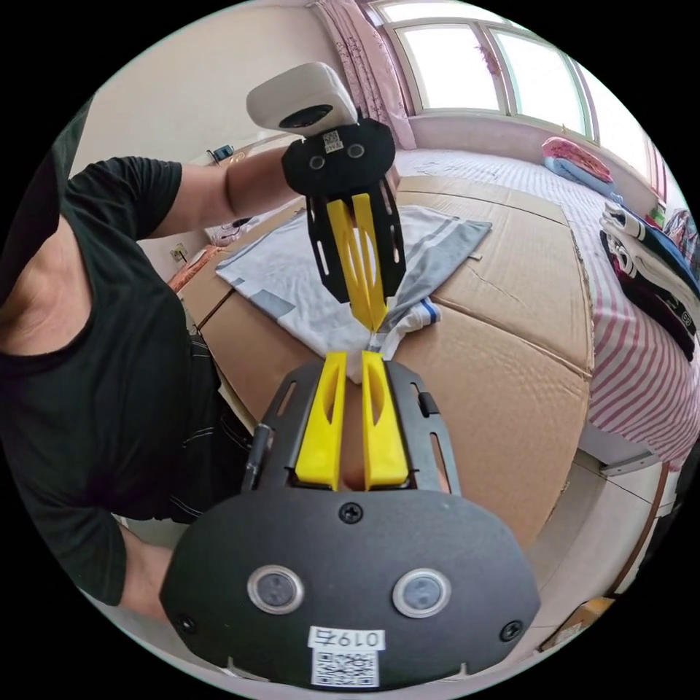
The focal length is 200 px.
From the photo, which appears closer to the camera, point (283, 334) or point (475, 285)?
point (475, 285)

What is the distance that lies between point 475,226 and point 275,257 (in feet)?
2.069

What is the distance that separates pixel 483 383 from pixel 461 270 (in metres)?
0.247

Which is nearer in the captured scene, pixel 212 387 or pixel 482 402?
pixel 482 402

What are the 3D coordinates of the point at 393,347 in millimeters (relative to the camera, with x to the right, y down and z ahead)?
(62, -10, 310)

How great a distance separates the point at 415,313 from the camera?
30.6 centimetres

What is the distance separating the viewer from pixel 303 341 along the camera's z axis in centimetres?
37.2

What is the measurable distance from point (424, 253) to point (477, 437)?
375 mm

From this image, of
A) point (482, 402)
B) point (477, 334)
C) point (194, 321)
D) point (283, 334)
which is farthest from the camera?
point (194, 321)

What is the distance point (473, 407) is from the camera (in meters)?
0.238

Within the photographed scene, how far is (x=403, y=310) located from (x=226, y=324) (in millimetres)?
483

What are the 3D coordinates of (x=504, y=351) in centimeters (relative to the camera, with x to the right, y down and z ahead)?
(22.8, -0.4, 25.9)

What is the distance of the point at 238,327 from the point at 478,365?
1.764 feet

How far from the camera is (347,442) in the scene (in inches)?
10.27

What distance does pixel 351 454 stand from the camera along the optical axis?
250 mm

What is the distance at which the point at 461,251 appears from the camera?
0.390 metres

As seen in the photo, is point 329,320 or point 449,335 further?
point 329,320

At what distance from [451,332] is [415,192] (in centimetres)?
79.6

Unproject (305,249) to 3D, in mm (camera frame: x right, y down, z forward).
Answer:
(-152, -331, 587)

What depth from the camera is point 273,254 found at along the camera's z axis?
64.8 centimetres

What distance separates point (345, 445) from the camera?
25.9 cm

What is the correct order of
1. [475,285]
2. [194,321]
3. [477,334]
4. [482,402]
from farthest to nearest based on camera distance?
[194,321], [475,285], [477,334], [482,402]

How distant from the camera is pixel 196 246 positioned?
60.27 inches
